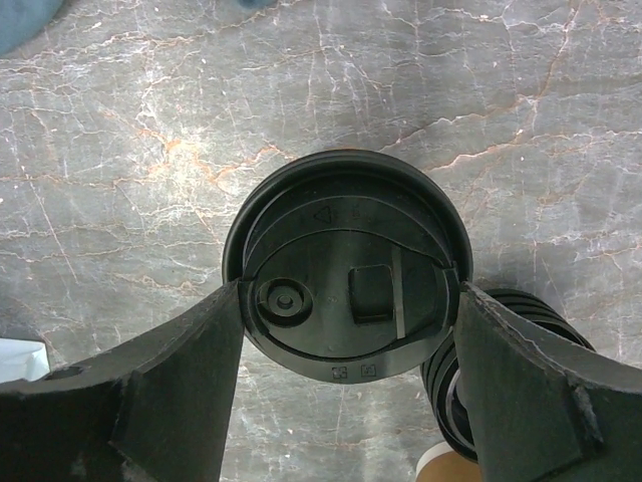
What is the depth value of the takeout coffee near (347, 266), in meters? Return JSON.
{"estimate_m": 0.136}
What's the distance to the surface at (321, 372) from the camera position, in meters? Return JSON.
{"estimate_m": 0.153}
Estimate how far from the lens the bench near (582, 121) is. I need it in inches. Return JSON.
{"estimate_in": 8.5}
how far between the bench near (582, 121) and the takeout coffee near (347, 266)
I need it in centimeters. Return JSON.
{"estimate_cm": 16.5}
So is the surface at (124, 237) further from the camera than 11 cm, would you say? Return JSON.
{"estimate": true}
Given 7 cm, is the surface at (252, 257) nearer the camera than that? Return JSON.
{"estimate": false}
